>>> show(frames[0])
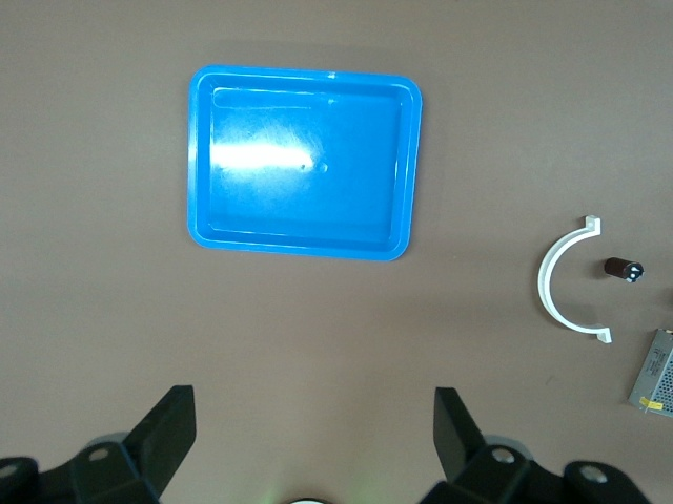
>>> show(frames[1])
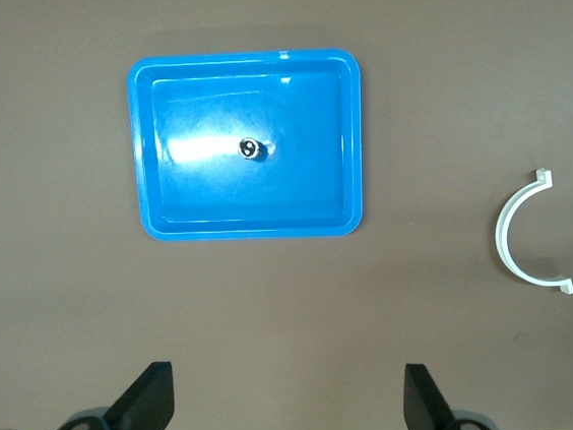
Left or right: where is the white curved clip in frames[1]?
right
